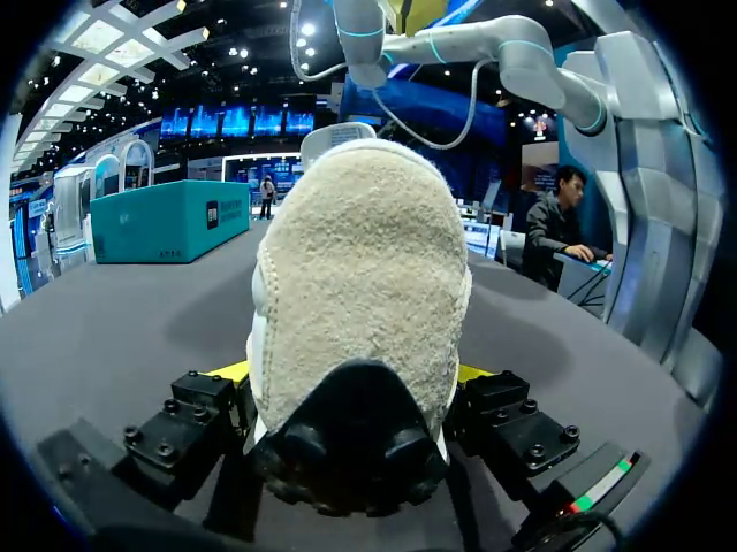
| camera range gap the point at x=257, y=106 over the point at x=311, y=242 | 400.4 centimeters |
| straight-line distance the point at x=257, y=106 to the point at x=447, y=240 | 593.3 centimeters |
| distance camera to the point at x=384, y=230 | 6.2 centimeters |
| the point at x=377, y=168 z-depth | 6.2 centimeters |
